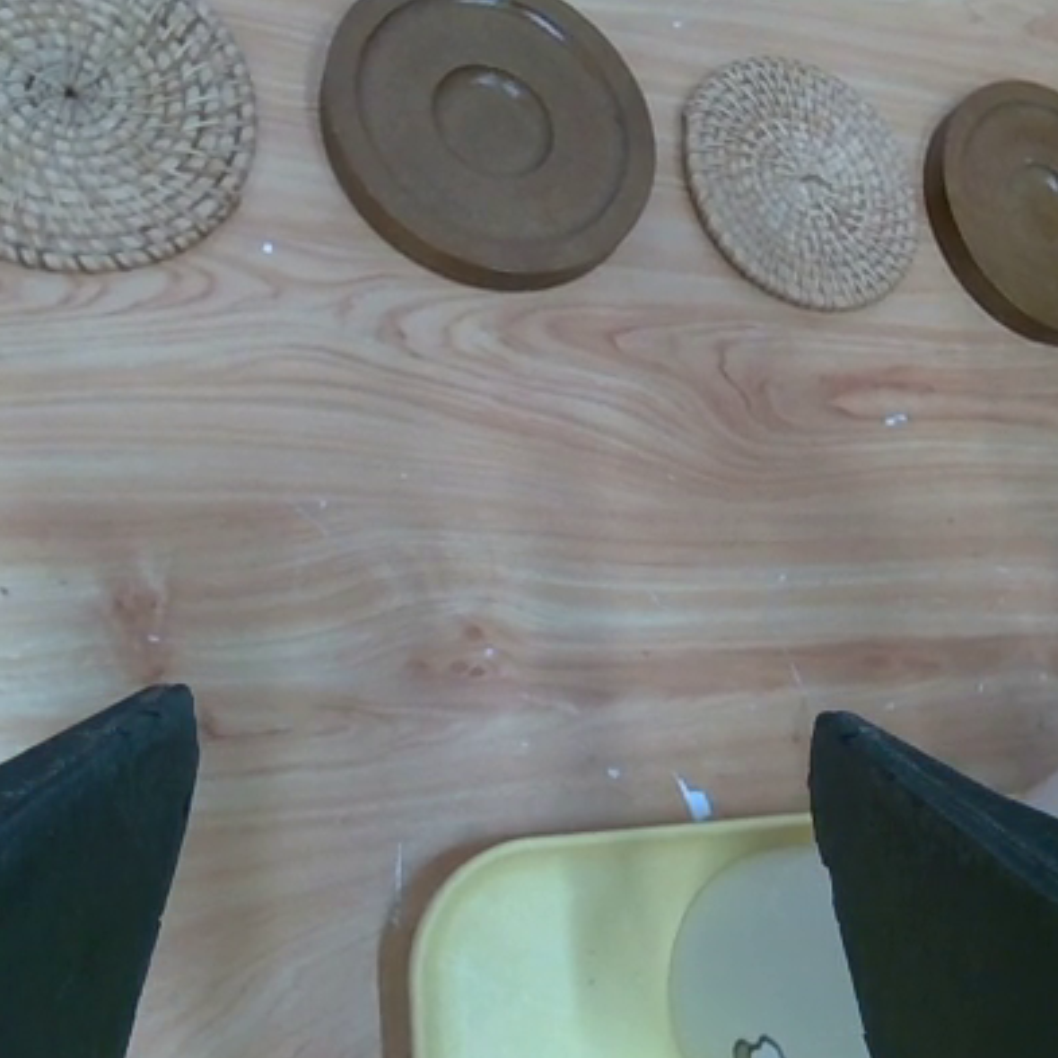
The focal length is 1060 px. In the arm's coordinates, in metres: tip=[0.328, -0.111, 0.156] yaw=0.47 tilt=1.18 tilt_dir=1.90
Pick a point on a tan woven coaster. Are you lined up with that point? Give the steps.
Tan woven coaster: at (47, 98)
Going straight down, the gripper lands at: (328, 801)
Gap right in the image ≈ -0.095 m
Gap up in the image ≈ 0.185 m
Image right, in the arm's axes = (cos(yaw), sin(yaw)) = (cos(0.47), sin(0.47)) = (0.892, 0.453)
Image up, in the arm's axes = (-sin(yaw), cos(yaw)) = (-0.453, 0.892)
Move = gap right * image right + gap up * image up = -0.095 * (0.892, 0.453) + 0.185 * (-0.453, 0.892) = (-0.169, 0.122) m
Goal = tip + move = (0.328, -0.111) + (-0.169, 0.122) = (0.159, 0.011) m
Distance to move = sqrt((-0.169)^2 + 0.122^2) = 0.208 m
Lined up (within 0.02 m)? 0.208 >= 0.02, so no
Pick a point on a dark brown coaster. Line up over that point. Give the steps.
Dark brown coaster: at (483, 119)
Going straight down, the gripper lands at: (328, 801)
Gap right in the image ≈ 0.030 m
Gap up in the image ≈ 0.214 m
Image right, in the arm's axes = (cos(yaw), sin(yaw)) = (cos(0.47), sin(0.47)) = (0.892, 0.453)
Image up, in the arm's axes = (-sin(yaw), cos(yaw)) = (-0.453, 0.892)
Move = gap right * image right + gap up * image up = 0.030 * (0.892, 0.453) + 0.214 * (-0.453, 0.892) = (-0.070, 0.204) m
Goal = tip + move = (0.328, -0.111) + (-0.070, 0.204) = (0.258, 0.093) m
Distance to move = sqrt((-0.070)^2 + 0.204^2) = 0.216 m
Already lined up (within 0.02 m)? 0.216 >= 0.02, so no
